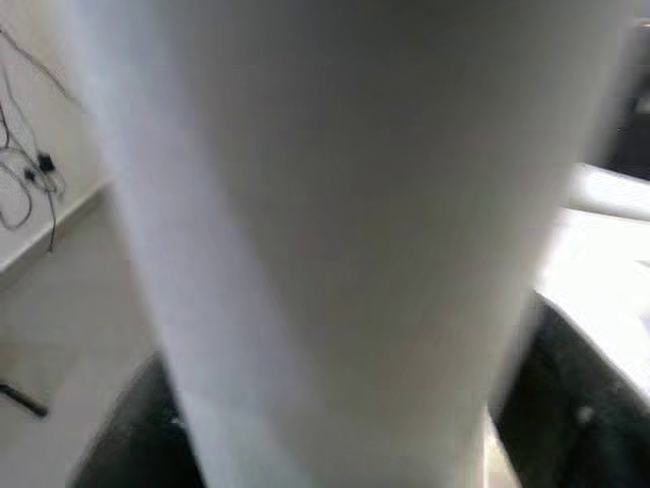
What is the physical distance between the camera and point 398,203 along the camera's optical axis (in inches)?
2.09

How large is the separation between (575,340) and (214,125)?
0.221 ft

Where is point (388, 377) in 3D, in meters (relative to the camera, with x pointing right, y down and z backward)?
(0.009, 0.020, -0.060)

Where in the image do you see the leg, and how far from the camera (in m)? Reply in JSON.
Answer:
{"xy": [335, 234], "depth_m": 0.054}

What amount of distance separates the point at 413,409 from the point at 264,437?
24 millimetres

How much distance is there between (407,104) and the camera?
51 mm

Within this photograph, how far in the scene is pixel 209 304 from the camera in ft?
0.20

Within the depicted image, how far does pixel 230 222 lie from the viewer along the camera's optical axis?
56 millimetres

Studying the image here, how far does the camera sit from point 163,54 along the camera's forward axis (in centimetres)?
5.1

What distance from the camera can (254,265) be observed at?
57mm

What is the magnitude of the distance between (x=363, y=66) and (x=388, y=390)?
0.148ft

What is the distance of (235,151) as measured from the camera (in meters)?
0.05

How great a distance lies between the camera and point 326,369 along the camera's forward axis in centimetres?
6.0

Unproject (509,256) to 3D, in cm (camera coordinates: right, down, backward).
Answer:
(2.6, 0.2, -5.9)
